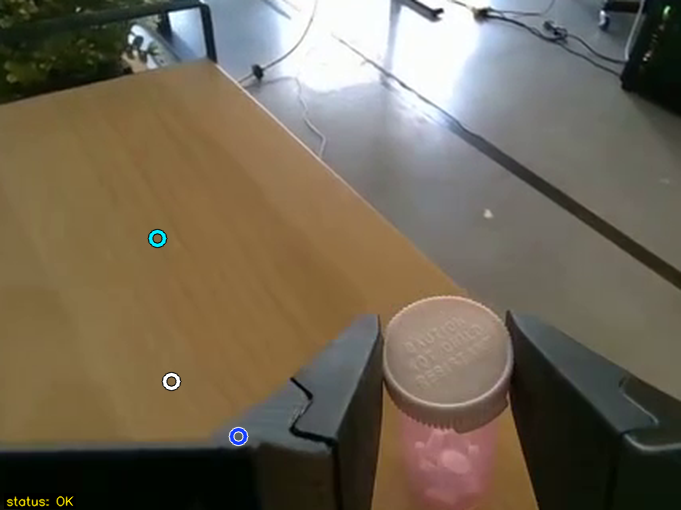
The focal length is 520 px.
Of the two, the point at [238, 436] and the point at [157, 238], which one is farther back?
the point at [157, 238]
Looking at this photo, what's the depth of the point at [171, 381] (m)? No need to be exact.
0.16 m
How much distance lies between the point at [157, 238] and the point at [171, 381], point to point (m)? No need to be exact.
0.06 m
